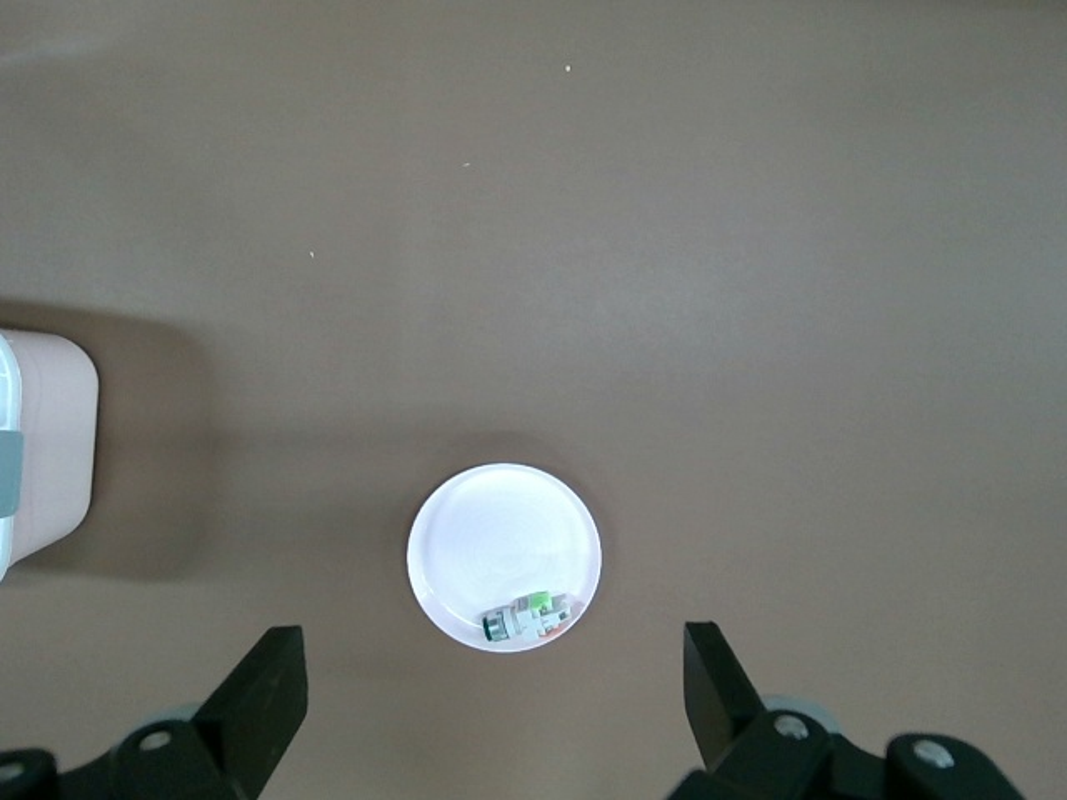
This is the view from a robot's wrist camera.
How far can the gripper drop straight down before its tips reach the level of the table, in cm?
The drop is 46 centimeters.
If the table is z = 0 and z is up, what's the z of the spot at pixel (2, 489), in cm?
It's 15 centimeters up.
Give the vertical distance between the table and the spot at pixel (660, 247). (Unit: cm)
Its height is 0 centimeters.
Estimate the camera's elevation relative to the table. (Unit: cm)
It's 62 centimeters up.
